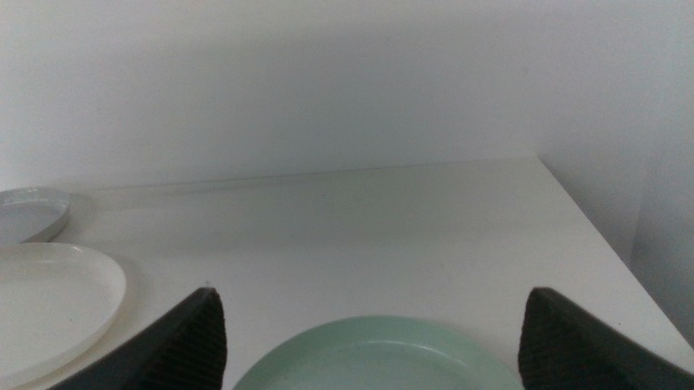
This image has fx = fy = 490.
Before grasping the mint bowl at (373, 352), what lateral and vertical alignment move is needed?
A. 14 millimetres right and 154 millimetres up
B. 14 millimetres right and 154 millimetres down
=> B
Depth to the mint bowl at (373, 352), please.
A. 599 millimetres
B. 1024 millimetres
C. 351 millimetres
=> C
